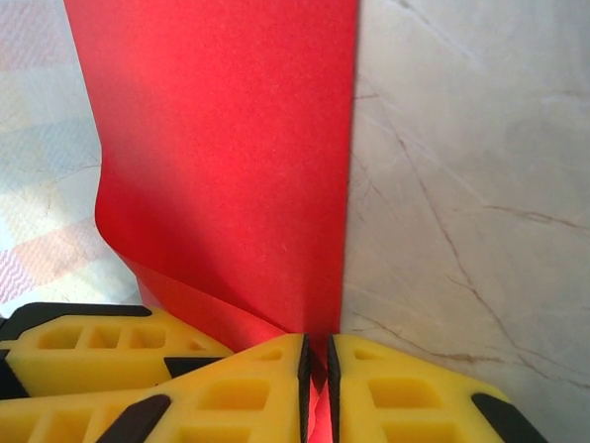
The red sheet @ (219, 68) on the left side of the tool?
Yep
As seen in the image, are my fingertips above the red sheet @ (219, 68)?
Nope
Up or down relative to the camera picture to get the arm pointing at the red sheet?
Up
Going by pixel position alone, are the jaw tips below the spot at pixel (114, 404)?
Nope
